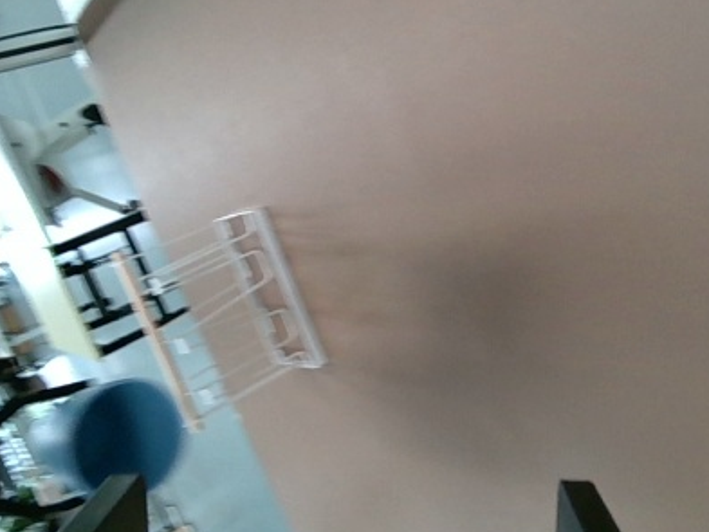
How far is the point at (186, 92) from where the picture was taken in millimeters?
961 millimetres
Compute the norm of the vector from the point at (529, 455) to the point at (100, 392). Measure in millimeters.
422 millimetres
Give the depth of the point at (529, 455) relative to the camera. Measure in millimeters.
683 millimetres
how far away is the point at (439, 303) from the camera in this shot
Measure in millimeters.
697 millimetres
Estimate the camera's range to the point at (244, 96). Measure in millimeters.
834 millimetres
